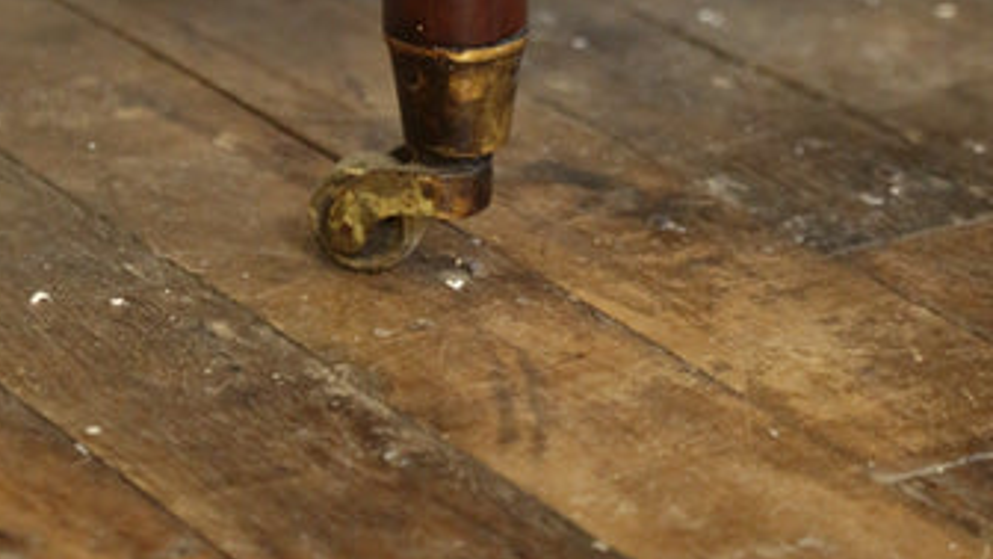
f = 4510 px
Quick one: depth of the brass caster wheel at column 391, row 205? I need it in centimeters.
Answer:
Close to 115.4 cm.
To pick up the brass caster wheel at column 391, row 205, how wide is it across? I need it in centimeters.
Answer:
Close to 2.7 cm.
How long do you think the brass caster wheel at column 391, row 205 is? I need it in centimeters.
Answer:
It's 4.8 cm long.
